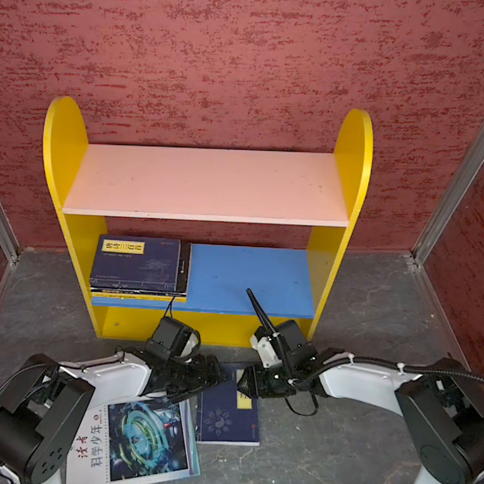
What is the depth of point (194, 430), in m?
0.90
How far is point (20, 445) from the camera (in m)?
0.48
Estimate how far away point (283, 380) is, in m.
0.81
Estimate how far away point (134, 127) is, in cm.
98.1
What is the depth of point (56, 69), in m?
0.88
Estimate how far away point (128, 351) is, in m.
0.71
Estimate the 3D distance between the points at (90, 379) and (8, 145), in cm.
74.5
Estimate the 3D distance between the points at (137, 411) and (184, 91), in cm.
69.7
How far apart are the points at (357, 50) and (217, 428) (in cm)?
82.1
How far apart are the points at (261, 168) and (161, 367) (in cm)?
41.7
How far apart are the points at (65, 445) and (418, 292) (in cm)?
103.5
